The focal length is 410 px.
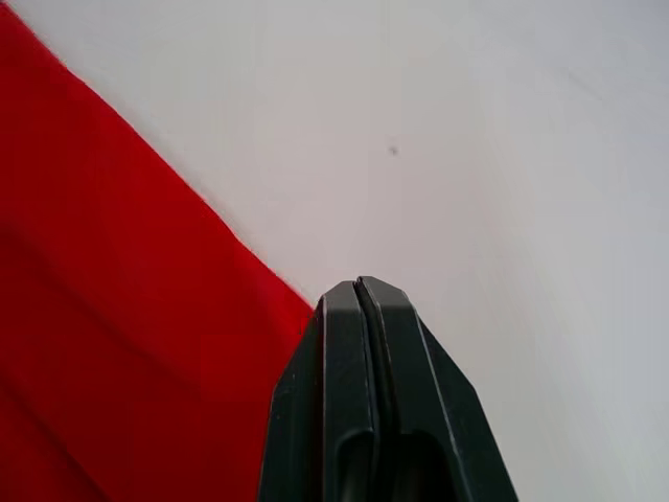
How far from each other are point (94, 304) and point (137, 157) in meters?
0.058

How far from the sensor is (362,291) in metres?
0.085

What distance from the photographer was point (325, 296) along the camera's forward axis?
8.3 centimetres

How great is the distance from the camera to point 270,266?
14.8cm

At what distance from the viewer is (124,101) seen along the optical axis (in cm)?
16.0

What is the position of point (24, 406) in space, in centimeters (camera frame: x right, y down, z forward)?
(-8.7, 4.4, 11.3)

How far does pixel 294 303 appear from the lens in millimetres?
144

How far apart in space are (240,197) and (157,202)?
30 mm

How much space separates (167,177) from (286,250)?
0.053 metres

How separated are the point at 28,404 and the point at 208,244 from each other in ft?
0.226

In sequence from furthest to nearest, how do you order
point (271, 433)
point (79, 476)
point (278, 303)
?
point (278, 303), point (79, 476), point (271, 433)

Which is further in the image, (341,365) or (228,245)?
(228,245)

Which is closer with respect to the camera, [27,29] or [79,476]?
[79,476]

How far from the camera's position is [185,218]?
0.486 feet

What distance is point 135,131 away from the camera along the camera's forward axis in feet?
0.514

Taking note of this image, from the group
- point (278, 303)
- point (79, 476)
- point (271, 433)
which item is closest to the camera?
point (271, 433)

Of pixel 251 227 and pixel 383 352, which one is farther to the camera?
pixel 251 227

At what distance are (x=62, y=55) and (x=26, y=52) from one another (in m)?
0.012

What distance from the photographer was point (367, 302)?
7.8 cm

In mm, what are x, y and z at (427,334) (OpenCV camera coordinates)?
(16, 15, 72)

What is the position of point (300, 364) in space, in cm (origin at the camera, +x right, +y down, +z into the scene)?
(-0.6, 1.9, 6.7)

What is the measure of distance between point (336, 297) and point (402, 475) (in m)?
0.034

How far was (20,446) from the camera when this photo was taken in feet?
0.360
